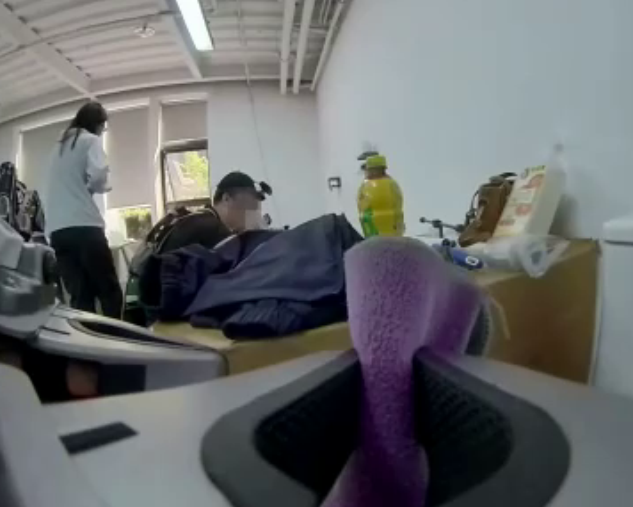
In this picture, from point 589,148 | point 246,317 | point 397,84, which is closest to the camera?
point 246,317

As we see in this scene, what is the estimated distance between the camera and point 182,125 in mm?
3290

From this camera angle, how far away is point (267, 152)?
3366mm

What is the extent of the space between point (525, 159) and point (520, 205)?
23.0 centimetres

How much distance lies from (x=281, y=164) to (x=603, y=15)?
11.182 feet

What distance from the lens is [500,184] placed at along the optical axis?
0.482 m

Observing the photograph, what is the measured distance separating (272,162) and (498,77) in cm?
310.1

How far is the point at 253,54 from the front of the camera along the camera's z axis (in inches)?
114.67

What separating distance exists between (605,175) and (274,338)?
2.185ft

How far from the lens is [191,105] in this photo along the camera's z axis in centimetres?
326.6

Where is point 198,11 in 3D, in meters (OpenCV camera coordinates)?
(-1.158, -2.005, 1.808)

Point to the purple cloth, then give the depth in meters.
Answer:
(402, 299), 0.101 meters

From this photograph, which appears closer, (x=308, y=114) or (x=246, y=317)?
(x=246, y=317)

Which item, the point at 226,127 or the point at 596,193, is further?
the point at 226,127

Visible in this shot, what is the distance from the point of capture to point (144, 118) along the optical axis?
3.211 meters

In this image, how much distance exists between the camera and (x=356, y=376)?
101 mm

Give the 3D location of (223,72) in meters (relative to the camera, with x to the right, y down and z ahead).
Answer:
(-1.294, -2.228, 3.022)

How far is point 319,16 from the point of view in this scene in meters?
2.198
